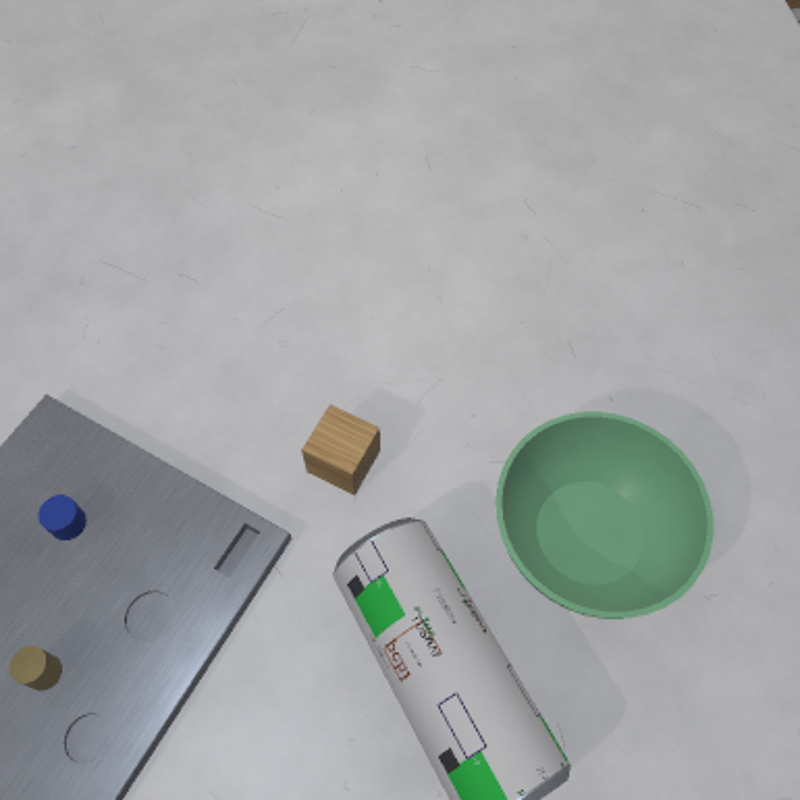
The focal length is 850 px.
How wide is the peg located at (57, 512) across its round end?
2 centimeters.
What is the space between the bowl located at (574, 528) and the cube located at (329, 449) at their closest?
7 centimeters.
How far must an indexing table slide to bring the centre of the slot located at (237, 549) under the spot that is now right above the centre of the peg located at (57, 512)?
9 centimeters.
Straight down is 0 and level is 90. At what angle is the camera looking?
27 degrees.
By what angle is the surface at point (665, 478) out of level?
63 degrees.
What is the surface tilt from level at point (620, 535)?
0 degrees.
